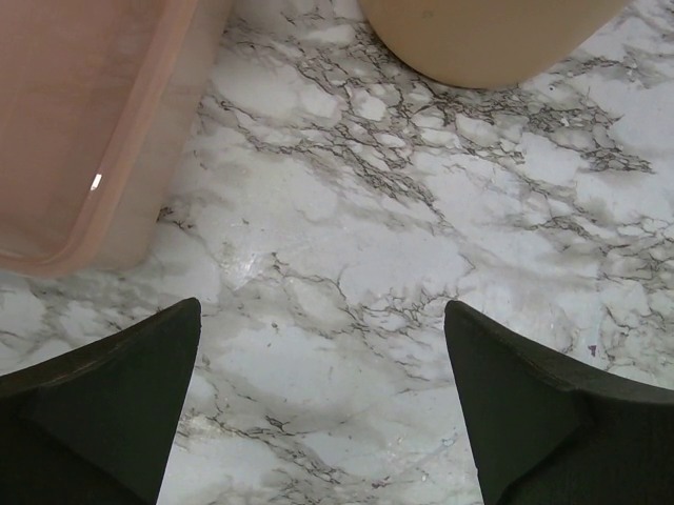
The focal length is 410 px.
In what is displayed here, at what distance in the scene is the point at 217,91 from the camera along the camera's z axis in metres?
0.33

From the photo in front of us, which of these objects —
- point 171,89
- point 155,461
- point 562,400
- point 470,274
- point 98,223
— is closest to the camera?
point 562,400

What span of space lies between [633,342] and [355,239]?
0.804 ft

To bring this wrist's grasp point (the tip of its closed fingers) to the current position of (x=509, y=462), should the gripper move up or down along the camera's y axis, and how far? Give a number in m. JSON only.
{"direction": "down", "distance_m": 0.028}

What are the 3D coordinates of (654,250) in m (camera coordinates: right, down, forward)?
(0.270, -0.006, 0.351)

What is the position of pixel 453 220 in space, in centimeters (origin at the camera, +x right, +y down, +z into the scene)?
(9.1, -3.0, 33.4)

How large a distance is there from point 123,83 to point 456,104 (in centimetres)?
25.6

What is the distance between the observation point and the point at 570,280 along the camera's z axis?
338 mm

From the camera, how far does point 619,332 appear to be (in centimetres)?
33.6

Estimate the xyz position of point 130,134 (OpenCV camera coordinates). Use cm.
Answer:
(-10.5, -6.1, 20.3)

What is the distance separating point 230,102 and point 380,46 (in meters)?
0.14

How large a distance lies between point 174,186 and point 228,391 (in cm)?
15.8

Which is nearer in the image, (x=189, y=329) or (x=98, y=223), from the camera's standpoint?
(x=189, y=329)

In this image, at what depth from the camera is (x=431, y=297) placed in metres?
0.32

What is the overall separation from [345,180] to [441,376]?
169 mm

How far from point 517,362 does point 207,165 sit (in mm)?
285

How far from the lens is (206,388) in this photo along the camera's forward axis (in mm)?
295

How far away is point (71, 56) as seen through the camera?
0.903ft

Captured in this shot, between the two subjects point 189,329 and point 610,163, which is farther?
point 610,163

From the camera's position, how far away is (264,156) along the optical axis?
0.33m

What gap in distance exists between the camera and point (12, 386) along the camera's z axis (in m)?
0.07

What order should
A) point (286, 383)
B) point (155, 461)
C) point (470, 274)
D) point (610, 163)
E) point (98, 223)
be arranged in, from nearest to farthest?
point (155, 461) < point (98, 223) < point (286, 383) < point (470, 274) < point (610, 163)

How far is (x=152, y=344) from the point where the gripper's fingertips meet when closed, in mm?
59

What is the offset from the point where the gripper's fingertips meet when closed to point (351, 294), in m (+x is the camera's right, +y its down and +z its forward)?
(0.015, 0.009, 0.167)

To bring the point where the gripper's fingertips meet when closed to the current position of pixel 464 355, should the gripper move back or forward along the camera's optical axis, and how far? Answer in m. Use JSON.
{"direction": "back", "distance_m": 0.023}

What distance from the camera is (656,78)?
37.7 centimetres

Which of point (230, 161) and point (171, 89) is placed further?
point (230, 161)
